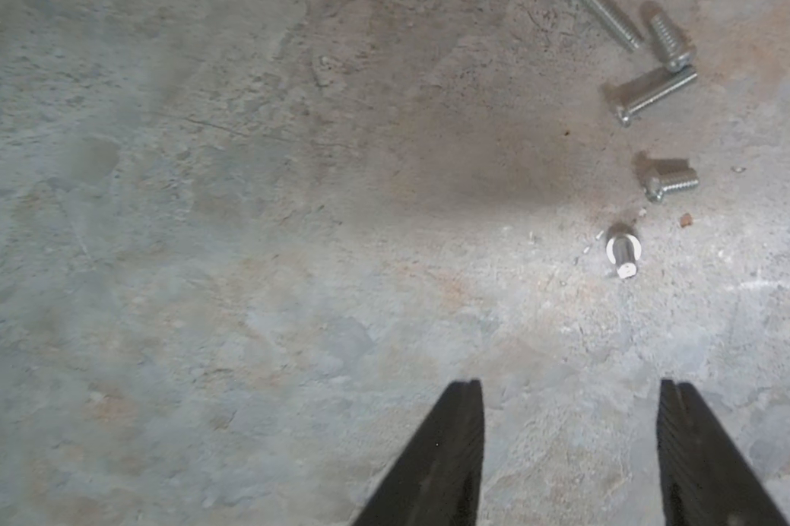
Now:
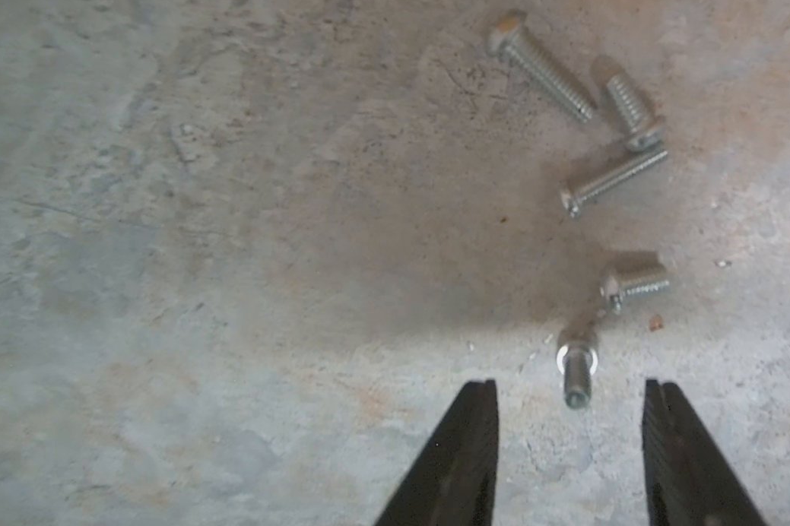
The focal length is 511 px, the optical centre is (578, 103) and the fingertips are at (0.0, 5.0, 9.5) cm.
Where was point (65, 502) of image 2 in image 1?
[192, 384]
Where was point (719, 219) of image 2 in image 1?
[736, 132]
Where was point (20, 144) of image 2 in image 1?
[193, 72]
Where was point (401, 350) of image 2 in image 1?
[480, 245]
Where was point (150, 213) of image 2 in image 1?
[289, 129]
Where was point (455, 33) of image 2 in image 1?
out of view
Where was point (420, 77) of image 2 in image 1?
[507, 18]
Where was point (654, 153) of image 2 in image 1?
[685, 75]
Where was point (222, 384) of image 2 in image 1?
[333, 276]
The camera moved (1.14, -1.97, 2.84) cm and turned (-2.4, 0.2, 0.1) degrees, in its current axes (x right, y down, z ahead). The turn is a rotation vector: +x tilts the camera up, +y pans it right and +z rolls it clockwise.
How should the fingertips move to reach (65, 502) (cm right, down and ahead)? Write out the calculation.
Match in image 1: (192, 384)
Lens distortion: small
With the camera's turn undone = (192, 384) rotated by (2.4, -0.2, -0.1) degrees = (198, 358)
Shift in y = 358 − 502 = -144 px
Pixels from centre = 358 − 103 = 255 px
Depth = (focal length × move down − pixels from centre × move ahead) / shift = (511 × (-1.97) − 255 × 2.84) / (-144) = (-1006.67 − 724.2) / (-144) = -1730.87 / (-144) = 12.0 cm
Right of the camera ≈ -12.1 cm
Down from the camera ≈ 8.8 cm
From the fingertips = (right, down, depth) − fingertips = (-12.1, 8.8, 12.0) − (0.0, 5.0, 9.5) = (-12.1, 3.8, 2.5) cm
Between the fingers? no
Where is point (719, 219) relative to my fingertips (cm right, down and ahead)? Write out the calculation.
Match in image 1: (736, 132)
Lens distortion: small
With the camera's turn undone = (736, 132) rotated by (2.4, -0.2, -0.1) degrees = (734, 110)
Shift in y = 110 − 219 = -109 px
Pixels from centre = 110 − 103 = 7 px
Depth = (focal length × move down − pixels from centre × move ahead) / shift = (511 × (-1.97) − 7 × 2.84) / (-109) = (-1006.67 − 19.88) / (-109) = -1026.55 / (-109) = 9.4 cm
Right of the camera = (x − centre x) × depth / focal length = (719 − 578) × 9.4 / 511 = 2.6 cm
Down from the camera = (y − centre y) × depth / focal length = (219 − 103) × 9.4 / 511 = 2.1 cm
From the fingertips = (right, down, depth) − fingertips = (2.6, 2.1, 9.4) − (0.0, 5.0, 9.5) = (2.6, -2.9, -0.1) cm
Between the fingers? no
